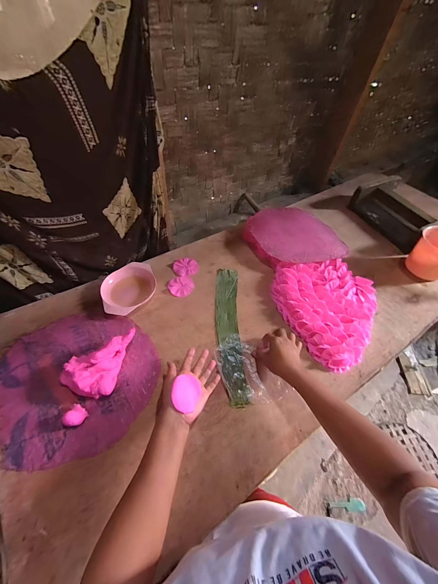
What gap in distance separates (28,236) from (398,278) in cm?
107.6

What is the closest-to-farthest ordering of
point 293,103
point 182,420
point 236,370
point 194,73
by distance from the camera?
point 182,420, point 236,370, point 194,73, point 293,103

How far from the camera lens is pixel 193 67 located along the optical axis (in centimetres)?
66.3

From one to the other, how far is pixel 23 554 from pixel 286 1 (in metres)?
1.310

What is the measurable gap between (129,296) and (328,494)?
4.408ft

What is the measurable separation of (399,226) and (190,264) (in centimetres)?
78.2

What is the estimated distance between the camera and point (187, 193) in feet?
3.073

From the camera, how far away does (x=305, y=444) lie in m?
1.306

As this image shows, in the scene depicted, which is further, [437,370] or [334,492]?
[437,370]

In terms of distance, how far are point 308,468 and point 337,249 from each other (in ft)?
3.685

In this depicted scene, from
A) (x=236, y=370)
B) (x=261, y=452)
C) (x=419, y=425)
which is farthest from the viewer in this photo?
(x=419, y=425)

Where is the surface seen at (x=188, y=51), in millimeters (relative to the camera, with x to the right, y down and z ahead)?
(-79, -621, 633)

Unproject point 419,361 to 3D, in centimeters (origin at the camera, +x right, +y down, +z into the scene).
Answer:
(134.3, 46.5, 164.1)

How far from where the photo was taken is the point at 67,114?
1.560 ft

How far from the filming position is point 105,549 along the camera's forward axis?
29.8 cm

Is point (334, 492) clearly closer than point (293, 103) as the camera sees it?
No

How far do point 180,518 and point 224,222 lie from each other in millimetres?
976

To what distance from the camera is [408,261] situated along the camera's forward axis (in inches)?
32.53

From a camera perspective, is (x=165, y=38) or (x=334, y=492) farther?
(x=334, y=492)

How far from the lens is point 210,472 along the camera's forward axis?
17.78 inches

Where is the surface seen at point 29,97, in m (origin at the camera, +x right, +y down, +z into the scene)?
(-0.332, -0.340, 0.428)

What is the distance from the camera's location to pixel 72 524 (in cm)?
39.3

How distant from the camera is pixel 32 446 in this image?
1.504 ft
